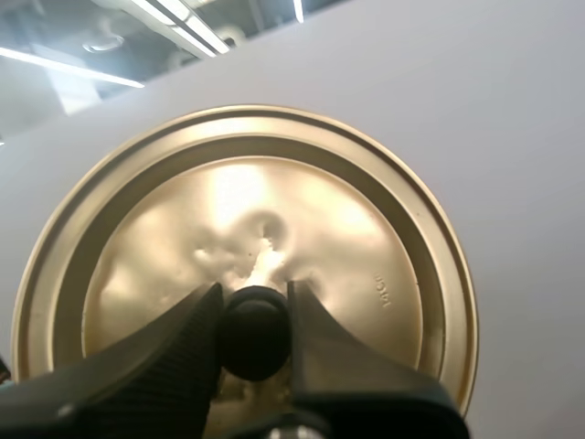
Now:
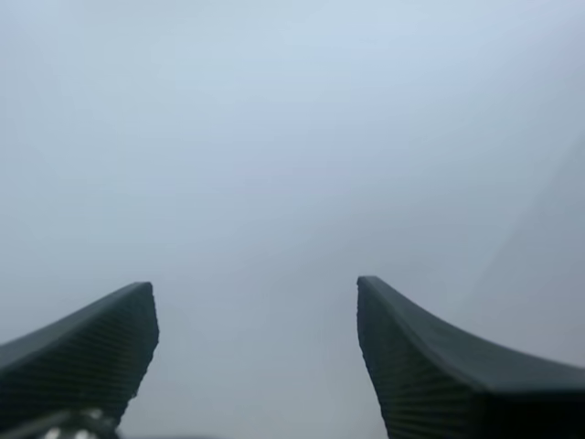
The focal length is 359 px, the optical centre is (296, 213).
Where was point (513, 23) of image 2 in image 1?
out of view
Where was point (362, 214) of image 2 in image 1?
[508, 273]
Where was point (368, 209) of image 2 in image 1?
[515, 269]
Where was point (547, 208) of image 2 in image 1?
out of view
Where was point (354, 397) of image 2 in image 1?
out of view
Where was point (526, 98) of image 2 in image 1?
out of view
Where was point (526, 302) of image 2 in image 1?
out of view
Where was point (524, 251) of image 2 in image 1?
out of view
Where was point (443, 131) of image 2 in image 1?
out of view
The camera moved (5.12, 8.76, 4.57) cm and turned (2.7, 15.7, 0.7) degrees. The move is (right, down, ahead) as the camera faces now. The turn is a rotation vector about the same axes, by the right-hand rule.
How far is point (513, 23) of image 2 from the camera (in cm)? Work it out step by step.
In image 1: out of view, so can't triangulate
Depth ~ 42.6 cm
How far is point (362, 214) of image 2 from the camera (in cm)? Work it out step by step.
In image 1: (508, 273)
Lens distortion: small
With the camera's turn undone = (508, 273) rotated by (-2.7, -15.7, -0.7) degrees = (393, 281)
Parallax in y = 281 - 214 = 67 px
Pixels from centre = 281 - 213 = 68 px
Depth = (focal length * move down - pixels from centre * move ahead) / parallax = (359 * 8.76 - 68 * 4.57) / 67 = (3144.84 - 310.76) / 67 = 2834.08 / 67 = 42.3 cm
